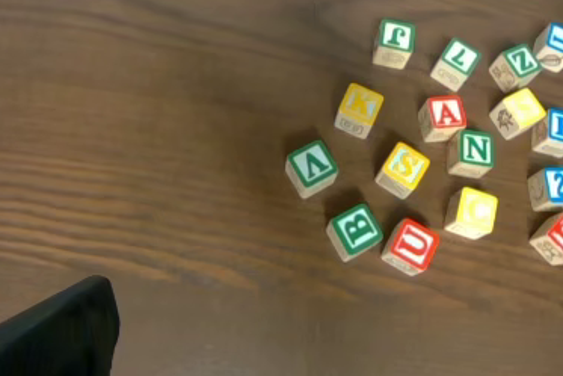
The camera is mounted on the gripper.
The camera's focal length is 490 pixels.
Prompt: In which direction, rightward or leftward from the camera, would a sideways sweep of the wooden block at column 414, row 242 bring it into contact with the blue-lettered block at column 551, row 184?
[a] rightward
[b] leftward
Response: a

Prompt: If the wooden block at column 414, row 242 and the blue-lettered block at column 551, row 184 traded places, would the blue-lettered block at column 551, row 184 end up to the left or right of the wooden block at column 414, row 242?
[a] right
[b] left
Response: b

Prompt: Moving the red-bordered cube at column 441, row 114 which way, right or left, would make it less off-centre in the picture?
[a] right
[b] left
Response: b

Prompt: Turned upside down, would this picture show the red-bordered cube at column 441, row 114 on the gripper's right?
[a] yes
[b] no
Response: b

